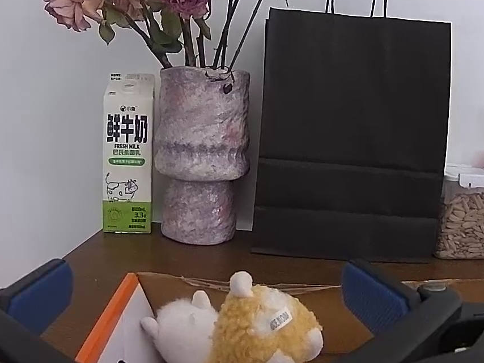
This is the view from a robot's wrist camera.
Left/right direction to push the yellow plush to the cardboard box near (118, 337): left.
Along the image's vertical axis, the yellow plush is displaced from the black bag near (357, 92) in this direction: down.
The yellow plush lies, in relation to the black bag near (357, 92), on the left side of it in the image.
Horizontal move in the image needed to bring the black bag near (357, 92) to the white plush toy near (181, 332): left.
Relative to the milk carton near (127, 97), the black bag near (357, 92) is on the right in the image.
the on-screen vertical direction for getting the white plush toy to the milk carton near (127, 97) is up
